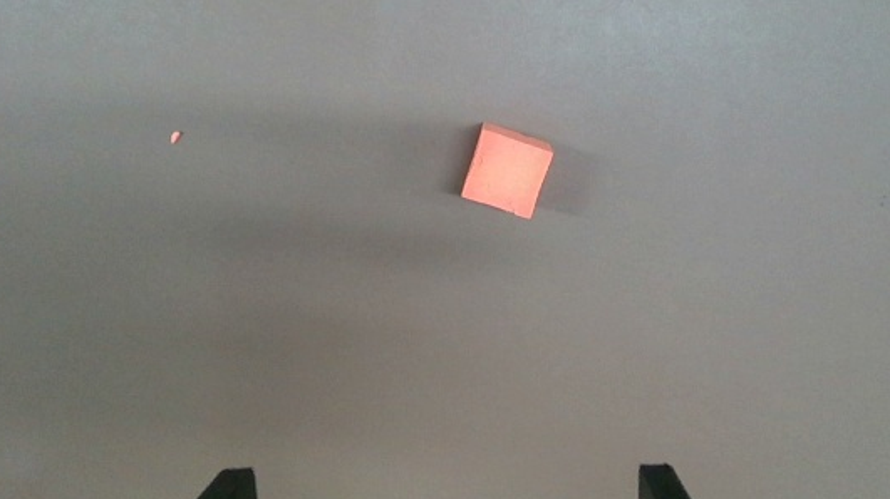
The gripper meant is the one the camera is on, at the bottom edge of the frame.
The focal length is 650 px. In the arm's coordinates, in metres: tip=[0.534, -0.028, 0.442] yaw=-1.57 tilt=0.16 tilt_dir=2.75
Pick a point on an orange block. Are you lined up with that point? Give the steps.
Orange block: pixel (508, 169)
Going straight down, the gripper lands at: (502, 188)
Offset right in the image ≈ 0.006 m
Offset up in the image ≈ 0.016 m
Image right, in the arm's axes = (cos(yaw), sin(yaw)) = (cos(-1.57), sin(-1.57)) = (0.001, -1.000)
Image up, in the arm's axes = (-sin(yaw), cos(yaw)) = (1.000, 0.001)
Move = offset right * image right + offset up * image up = 0.006 * (0.001, -1.000) + 0.016 * (1.000, 0.001) = (0.016, -0.006) m
Goal = tip + move = (0.534, -0.028) + (0.016, -0.006) = (0.550, -0.034) m
Length of the move = sqrt(0.016^2 + (-0.006)^2) = 0.017 m
Lined up (within 0.02 m)? 0.017 < 0.02, so yes
